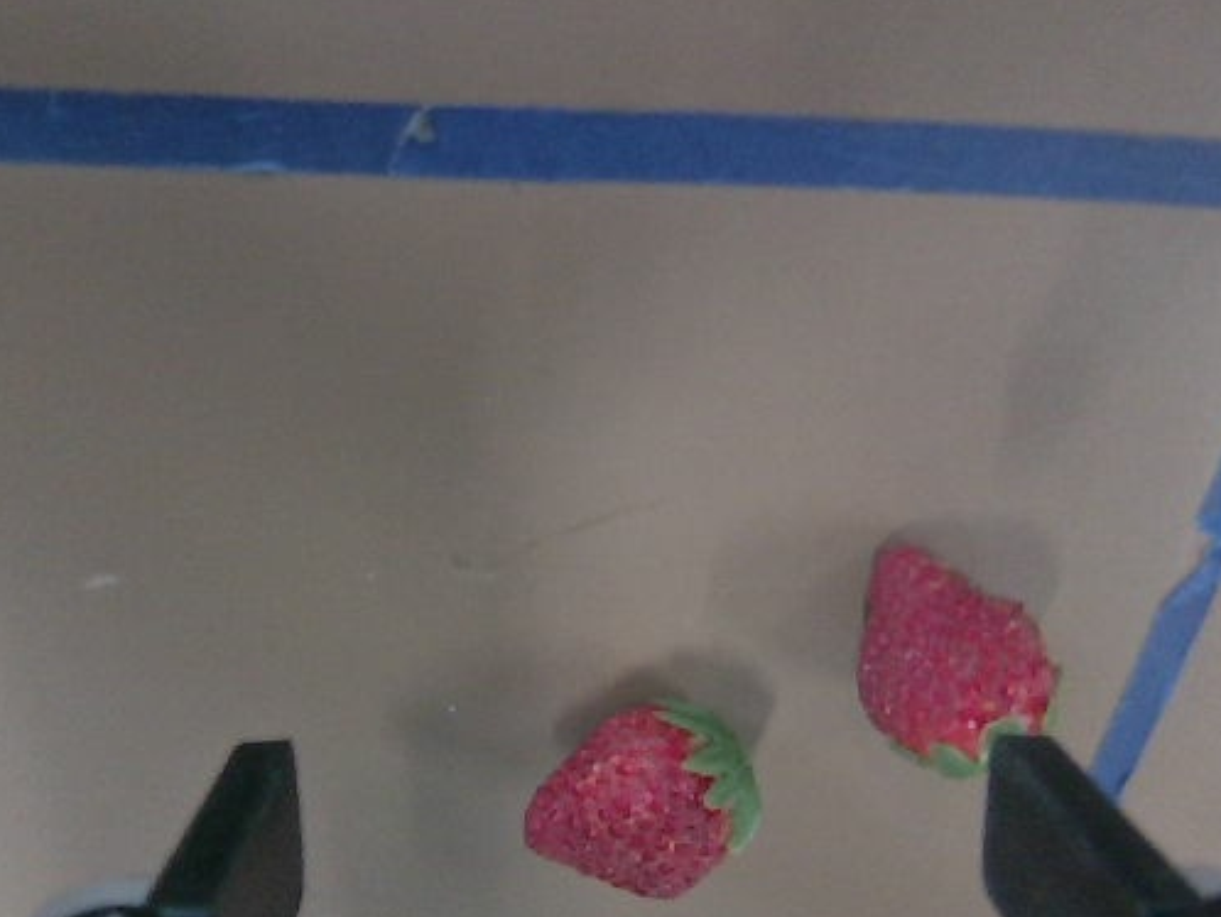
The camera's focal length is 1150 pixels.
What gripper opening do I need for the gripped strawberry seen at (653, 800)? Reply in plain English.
That'd be about 3.3 centimetres.
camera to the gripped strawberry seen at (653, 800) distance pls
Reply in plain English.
It's 18.6 centimetres away.
